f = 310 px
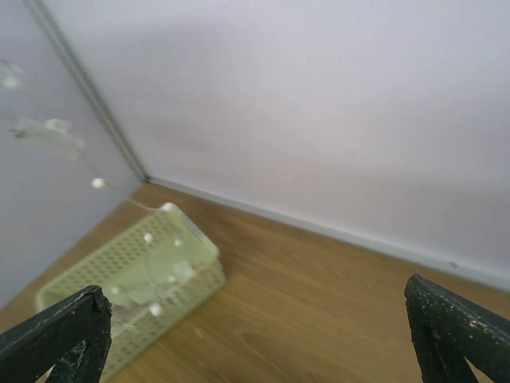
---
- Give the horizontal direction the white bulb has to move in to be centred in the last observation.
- Right
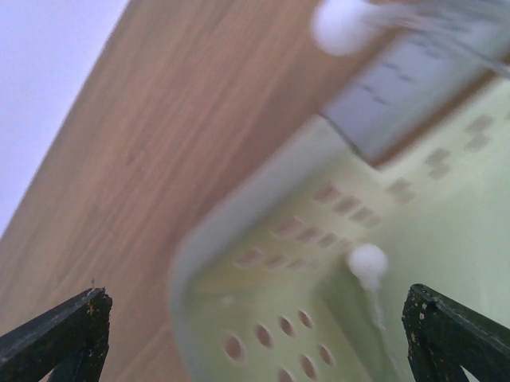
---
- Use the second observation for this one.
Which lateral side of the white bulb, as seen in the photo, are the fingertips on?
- Left
